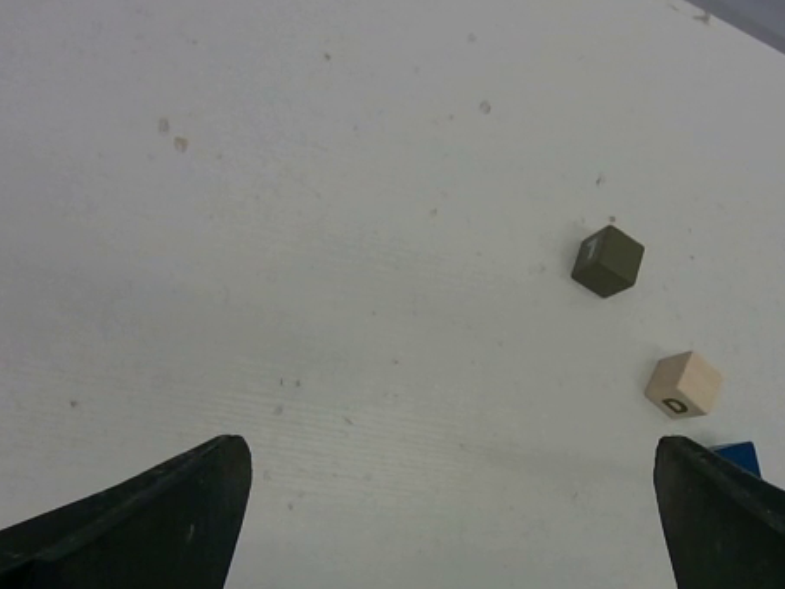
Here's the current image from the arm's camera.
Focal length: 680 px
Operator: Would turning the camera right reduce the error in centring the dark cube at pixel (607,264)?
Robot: Yes.
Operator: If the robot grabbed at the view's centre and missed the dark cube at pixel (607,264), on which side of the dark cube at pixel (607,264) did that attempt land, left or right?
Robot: Left.
